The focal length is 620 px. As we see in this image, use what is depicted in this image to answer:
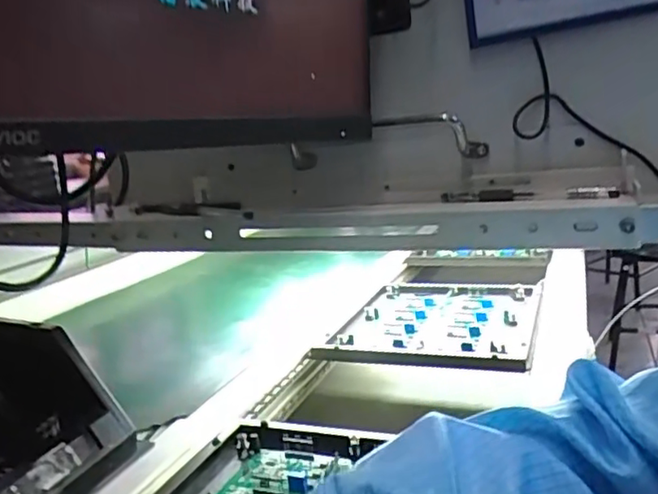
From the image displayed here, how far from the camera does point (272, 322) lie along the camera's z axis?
913 mm

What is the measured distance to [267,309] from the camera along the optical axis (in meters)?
0.903

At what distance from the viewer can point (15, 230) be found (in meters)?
0.710

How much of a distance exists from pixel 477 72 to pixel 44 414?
0.439m

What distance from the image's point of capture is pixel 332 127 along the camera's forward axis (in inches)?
19.66

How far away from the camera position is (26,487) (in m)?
0.370

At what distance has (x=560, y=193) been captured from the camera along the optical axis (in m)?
0.519

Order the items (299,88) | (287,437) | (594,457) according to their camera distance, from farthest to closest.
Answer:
(299,88)
(287,437)
(594,457)

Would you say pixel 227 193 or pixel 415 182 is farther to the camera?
pixel 227 193

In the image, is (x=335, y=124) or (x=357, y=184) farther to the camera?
(x=357, y=184)

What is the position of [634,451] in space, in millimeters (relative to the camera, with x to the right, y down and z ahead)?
(138, 92, 280)

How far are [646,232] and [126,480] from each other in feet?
1.424

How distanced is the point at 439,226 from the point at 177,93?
0.284m

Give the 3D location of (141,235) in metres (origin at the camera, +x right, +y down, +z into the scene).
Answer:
(-0.197, -0.012, 0.652)

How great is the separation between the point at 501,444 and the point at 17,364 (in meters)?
0.369

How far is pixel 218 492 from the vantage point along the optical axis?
0.442 m

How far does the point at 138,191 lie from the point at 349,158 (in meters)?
0.254

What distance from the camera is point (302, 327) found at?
0.940 meters

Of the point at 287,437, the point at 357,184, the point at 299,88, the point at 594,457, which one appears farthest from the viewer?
the point at 299,88

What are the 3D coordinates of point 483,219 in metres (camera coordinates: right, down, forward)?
(0.130, -0.023, 0.520)

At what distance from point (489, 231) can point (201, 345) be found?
50.7 centimetres

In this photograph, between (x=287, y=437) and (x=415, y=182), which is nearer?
(x=287, y=437)

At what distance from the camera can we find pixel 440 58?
2.004 feet
